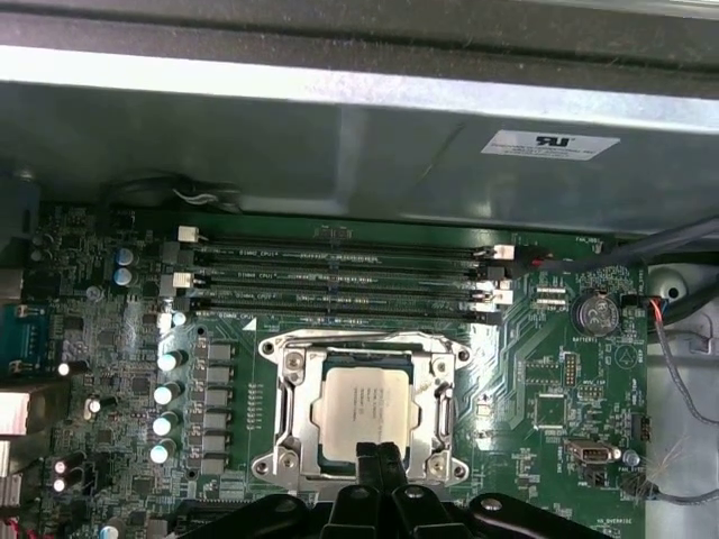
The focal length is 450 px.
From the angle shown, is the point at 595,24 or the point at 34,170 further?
the point at 34,170

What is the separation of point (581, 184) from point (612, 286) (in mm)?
104

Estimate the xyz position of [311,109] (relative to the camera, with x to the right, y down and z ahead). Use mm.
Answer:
(-11, -39, 105)

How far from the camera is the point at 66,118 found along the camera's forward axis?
0.117m

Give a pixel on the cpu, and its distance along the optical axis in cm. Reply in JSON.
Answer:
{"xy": [364, 404], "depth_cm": 20.4}

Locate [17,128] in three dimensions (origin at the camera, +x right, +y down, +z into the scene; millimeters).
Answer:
(-96, -41, 123)

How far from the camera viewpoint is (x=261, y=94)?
6.7cm

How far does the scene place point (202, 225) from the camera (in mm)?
211

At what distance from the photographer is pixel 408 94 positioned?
0.068m

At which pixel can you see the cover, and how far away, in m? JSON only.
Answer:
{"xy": [362, 356], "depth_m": 0.210}

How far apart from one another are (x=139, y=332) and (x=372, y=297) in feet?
0.362

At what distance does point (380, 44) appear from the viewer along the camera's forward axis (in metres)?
0.068

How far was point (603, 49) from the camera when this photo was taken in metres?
0.069

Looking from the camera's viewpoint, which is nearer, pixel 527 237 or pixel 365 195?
pixel 365 195

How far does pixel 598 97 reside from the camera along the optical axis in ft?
0.232

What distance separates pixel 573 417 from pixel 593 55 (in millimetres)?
196

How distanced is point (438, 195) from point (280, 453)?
0.135 meters

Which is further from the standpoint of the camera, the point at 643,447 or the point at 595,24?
the point at 643,447

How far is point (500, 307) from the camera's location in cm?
20.8
